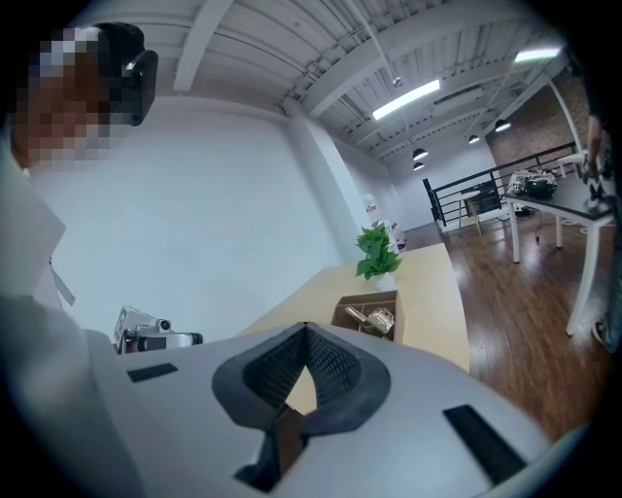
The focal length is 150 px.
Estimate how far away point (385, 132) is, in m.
2.72
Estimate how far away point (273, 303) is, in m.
0.93
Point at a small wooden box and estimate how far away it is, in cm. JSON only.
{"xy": [363, 303], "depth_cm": 41.7}
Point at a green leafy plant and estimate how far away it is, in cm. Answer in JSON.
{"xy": [379, 262], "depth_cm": 52.7}
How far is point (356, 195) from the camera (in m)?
1.66
